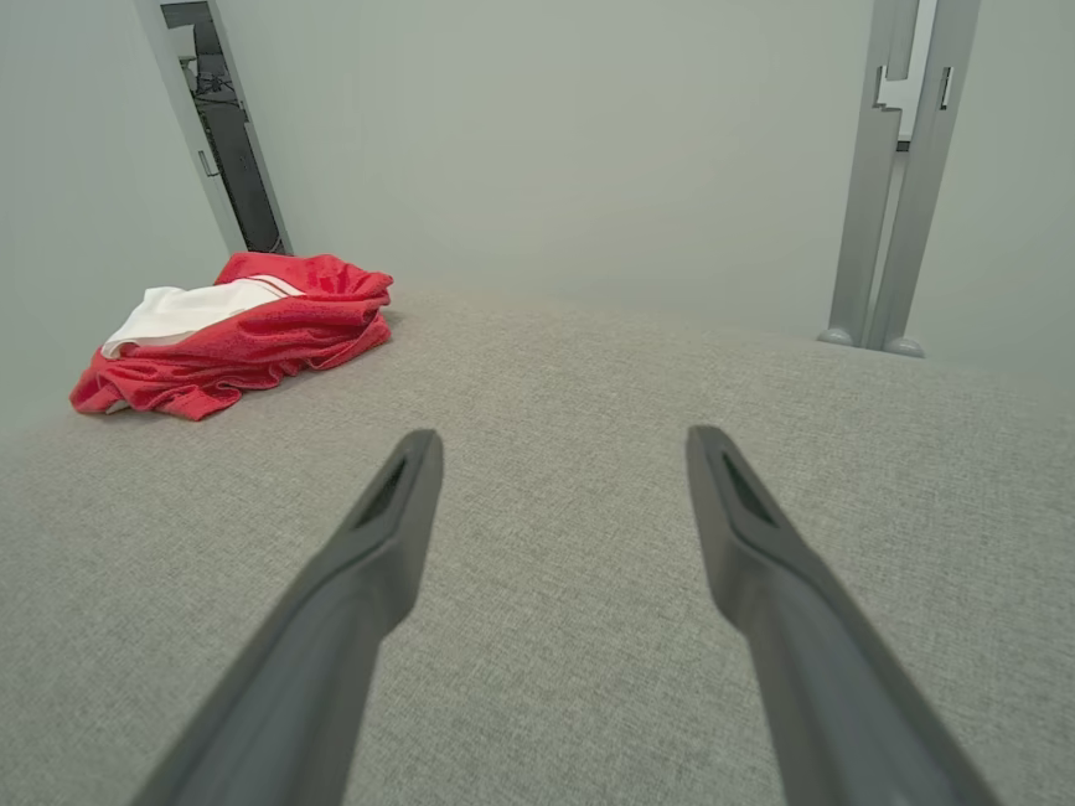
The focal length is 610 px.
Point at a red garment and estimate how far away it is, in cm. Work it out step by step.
Pixel: (290, 335)
Endpoints: (71, 394), (380, 272)
Apparent span = sqrt((380 - 71)**2 + (394 - 272)**2) = 332 px
True span ~ 23.3 cm
Distance from the camera = focal length * true span / apparent span = 610 * 23.3 / 332 = 42.8 cm
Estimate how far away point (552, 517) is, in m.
0.273
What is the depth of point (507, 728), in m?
0.197
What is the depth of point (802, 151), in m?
0.614
